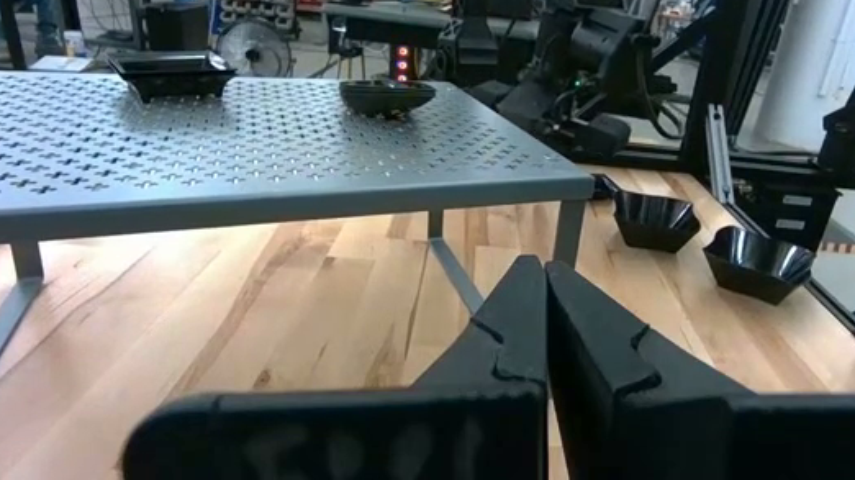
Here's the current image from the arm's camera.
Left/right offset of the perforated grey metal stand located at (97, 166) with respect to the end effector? 18.0 centimetres left.
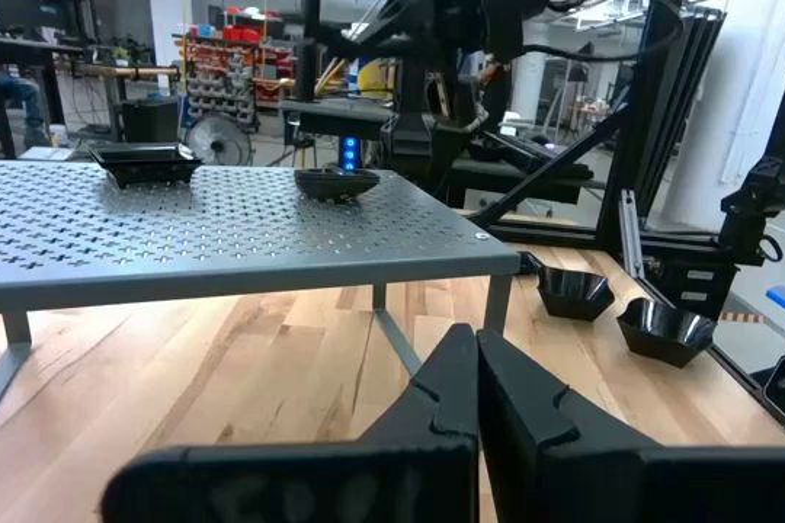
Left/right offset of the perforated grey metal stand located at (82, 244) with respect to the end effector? 17.9 centimetres left.
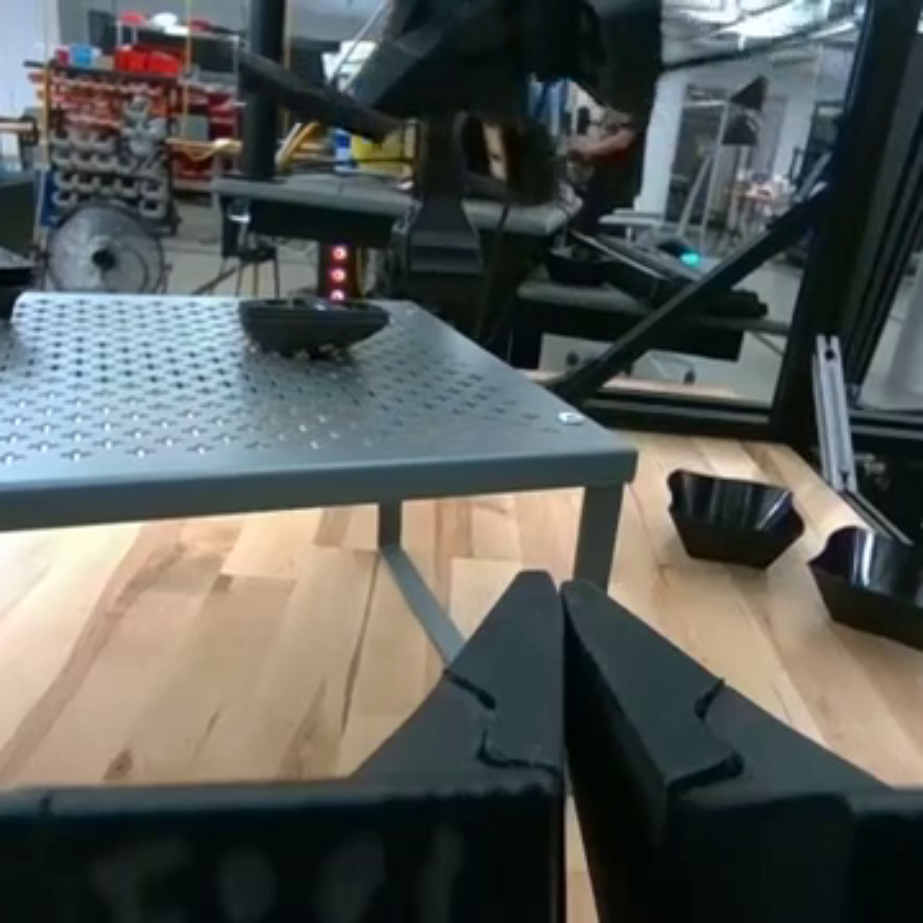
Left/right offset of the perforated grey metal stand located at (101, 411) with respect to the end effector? 12.9 centimetres left.
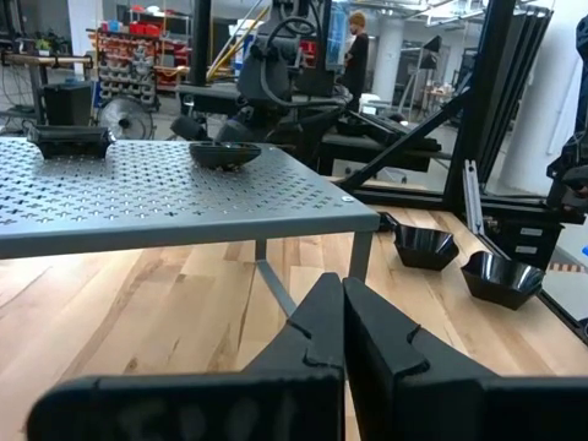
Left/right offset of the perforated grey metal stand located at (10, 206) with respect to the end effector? 17.9 centimetres left.
